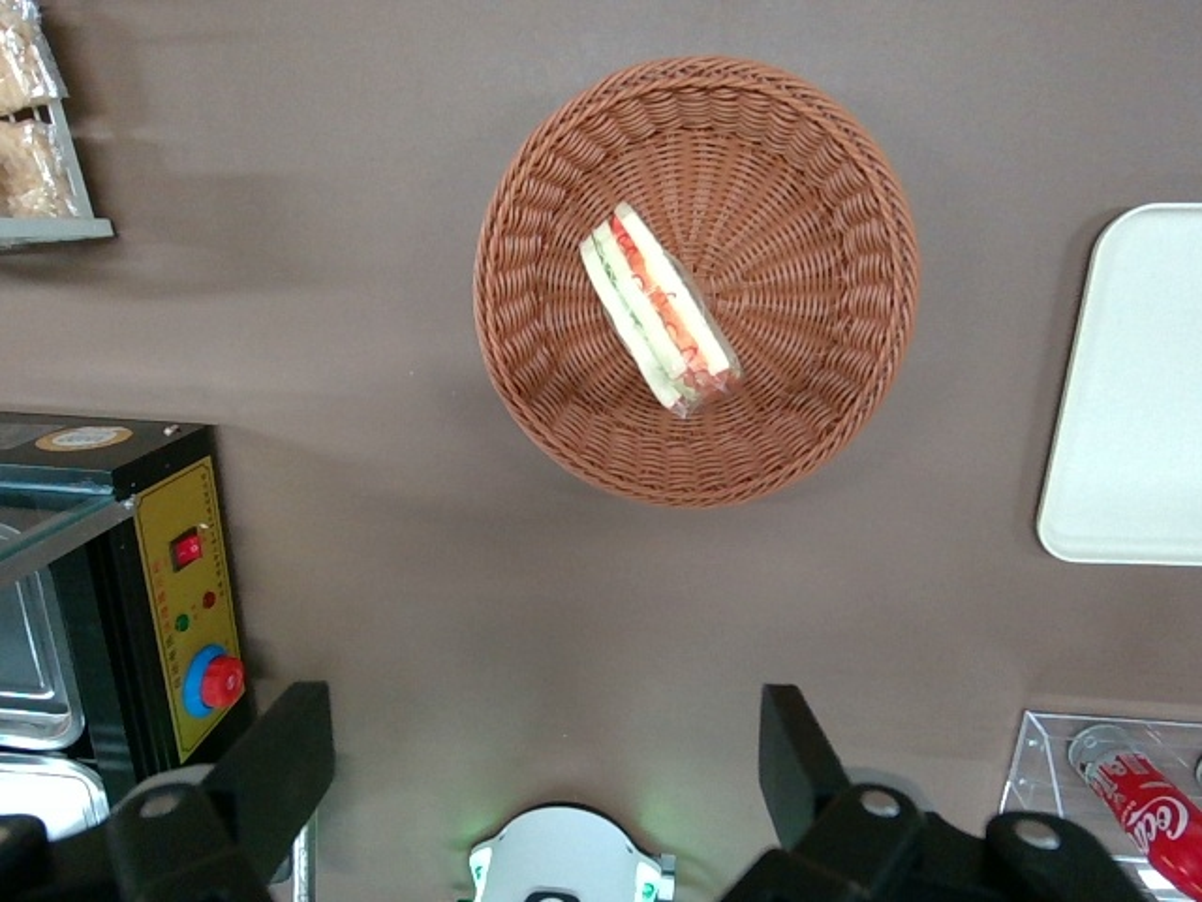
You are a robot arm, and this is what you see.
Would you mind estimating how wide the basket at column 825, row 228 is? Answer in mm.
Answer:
approximately 290 mm
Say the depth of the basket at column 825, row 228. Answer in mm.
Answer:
approximately 502 mm
